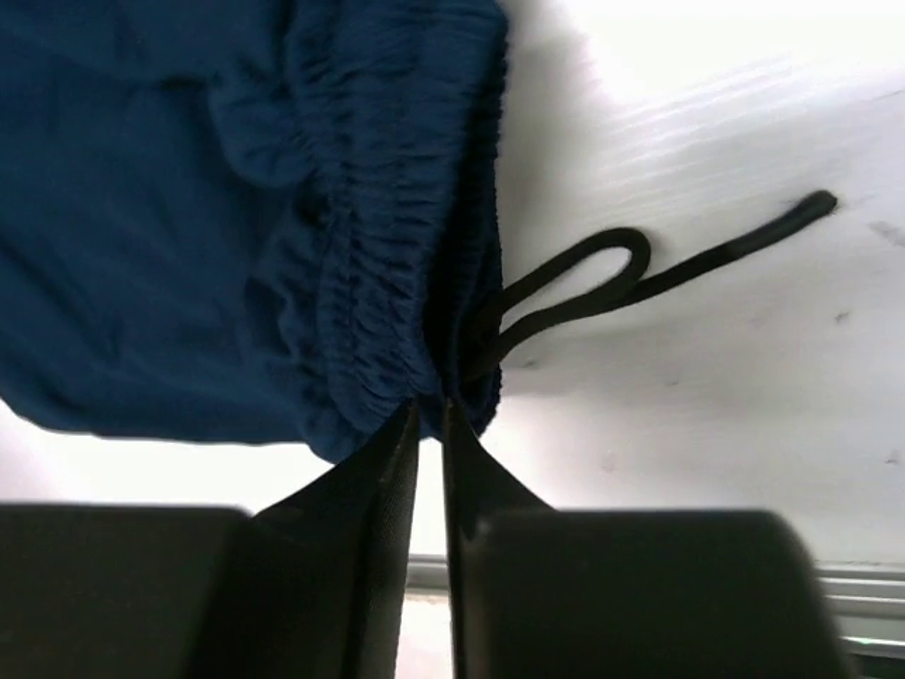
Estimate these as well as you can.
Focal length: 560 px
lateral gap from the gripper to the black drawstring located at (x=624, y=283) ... Right by 6.0 cm.
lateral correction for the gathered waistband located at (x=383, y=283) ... Left.
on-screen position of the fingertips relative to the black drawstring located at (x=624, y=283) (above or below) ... Below.
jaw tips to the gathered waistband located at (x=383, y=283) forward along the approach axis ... 3.5 cm.
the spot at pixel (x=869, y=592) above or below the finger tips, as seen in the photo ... Below.
